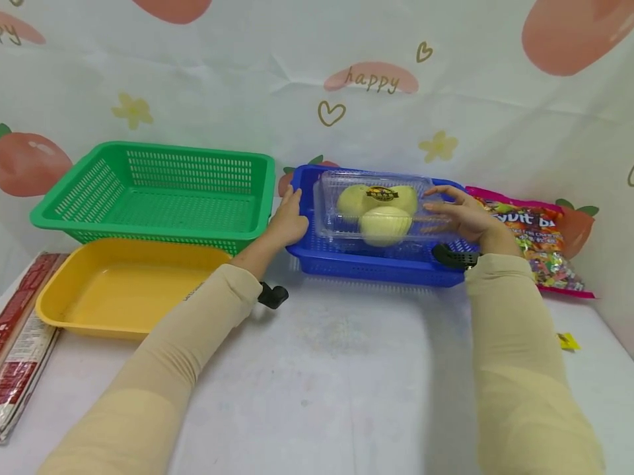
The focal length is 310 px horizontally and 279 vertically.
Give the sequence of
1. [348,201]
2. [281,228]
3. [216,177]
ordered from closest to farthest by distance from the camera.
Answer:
[281,228], [348,201], [216,177]

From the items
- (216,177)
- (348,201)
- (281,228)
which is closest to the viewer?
(281,228)

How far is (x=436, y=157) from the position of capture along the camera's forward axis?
64.7cm

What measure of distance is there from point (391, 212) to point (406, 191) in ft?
0.207

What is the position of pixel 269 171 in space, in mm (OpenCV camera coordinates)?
(-91, -142, 590)

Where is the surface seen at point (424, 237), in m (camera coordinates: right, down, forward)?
(0.181, 0.000, 0.527)

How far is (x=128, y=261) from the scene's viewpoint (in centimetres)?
49.4

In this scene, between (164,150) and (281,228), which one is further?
(164,150)

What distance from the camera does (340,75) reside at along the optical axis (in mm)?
511

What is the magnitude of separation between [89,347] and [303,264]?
331 mm

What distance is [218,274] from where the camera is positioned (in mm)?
369

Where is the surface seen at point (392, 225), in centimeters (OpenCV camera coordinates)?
(12.7, -2.2, 52.6)

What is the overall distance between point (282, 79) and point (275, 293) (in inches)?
15.18

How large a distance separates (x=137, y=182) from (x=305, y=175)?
1.189 feet

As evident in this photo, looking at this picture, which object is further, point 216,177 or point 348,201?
point 216,177

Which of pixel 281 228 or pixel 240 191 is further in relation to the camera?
pixel 240 191

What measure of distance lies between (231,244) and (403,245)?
298 mm

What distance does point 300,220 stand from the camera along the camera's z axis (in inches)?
18.34

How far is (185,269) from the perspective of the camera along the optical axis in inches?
20.36

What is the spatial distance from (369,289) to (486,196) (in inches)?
15.17

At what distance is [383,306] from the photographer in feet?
1.742

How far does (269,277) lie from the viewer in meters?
0.539

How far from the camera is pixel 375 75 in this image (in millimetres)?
518
